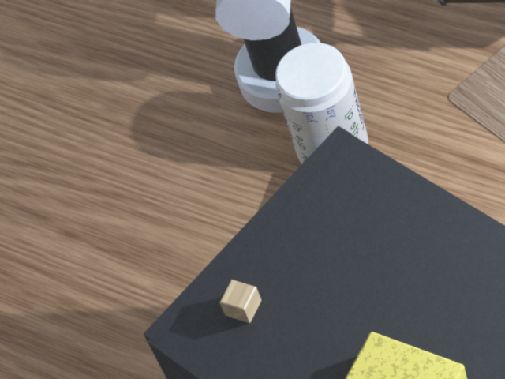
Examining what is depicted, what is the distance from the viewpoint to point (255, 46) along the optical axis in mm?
2050

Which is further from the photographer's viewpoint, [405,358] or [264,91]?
[264,91]

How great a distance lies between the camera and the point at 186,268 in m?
2.018

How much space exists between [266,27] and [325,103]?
0.393 ft

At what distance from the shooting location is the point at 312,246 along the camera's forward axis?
1621 millimetres

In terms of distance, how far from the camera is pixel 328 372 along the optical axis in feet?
5.071

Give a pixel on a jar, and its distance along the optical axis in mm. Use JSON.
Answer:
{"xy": [317, 96], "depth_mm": 1929}

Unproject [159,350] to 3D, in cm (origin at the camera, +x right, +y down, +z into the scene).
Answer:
(-8.2, 14.3, 159.4)

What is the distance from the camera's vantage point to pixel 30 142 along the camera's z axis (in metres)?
2.166

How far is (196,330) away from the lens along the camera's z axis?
1597 millimetres

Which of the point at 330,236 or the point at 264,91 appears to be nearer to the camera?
the point at 330,236

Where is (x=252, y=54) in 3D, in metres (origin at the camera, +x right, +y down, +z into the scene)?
(0.000, -0.155, 2.072)

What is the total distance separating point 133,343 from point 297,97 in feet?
1.067

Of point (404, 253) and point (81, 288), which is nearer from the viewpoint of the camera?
point (404, 253)

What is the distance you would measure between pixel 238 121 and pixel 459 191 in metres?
0.286

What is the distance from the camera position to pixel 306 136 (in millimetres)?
1988

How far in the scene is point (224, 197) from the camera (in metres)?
2.062

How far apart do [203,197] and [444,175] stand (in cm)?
27.9
